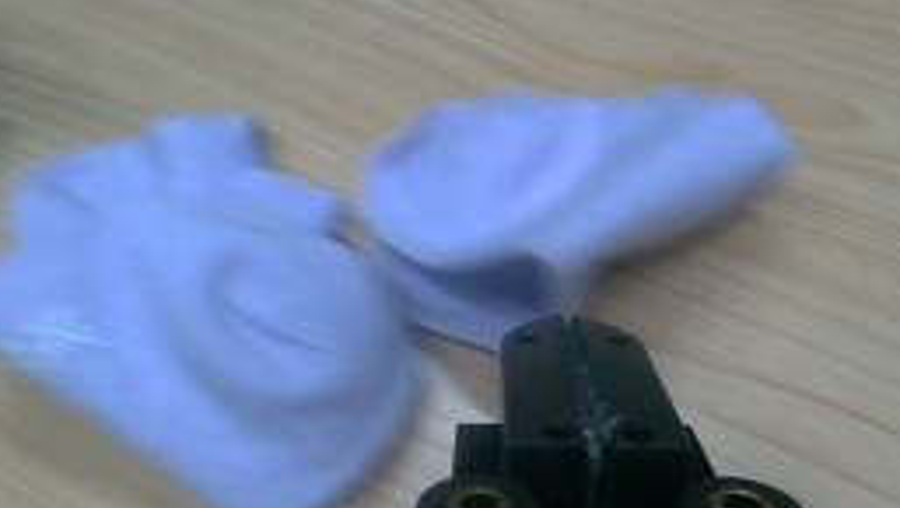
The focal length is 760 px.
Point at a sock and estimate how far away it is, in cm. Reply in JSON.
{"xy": [530, 187], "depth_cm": 17.6}
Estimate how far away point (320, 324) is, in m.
0.17
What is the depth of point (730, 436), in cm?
16.5
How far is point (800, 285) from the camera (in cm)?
18.6
